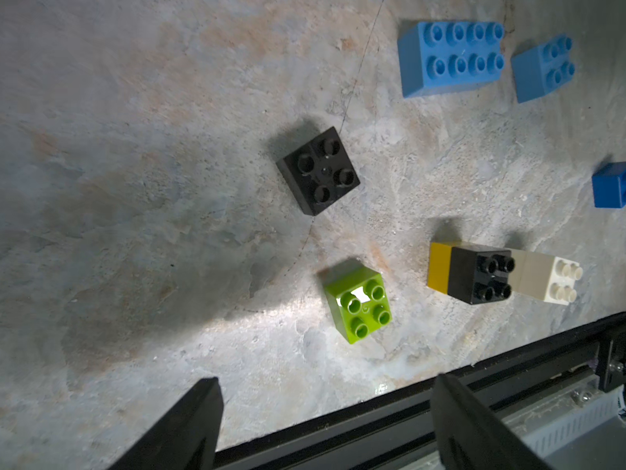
Going straight to the lime brick at 355,294 from the long blue brick at 452,57, does the wrist move toward the image's right or left side?
(A) left (B) right
=> (A) left
Would a gripper moving from the lime brick at 355,294 to the long blue brick at 452,57 need to go rightward in the frame?
(A) no (B) yes
=> (B) yes
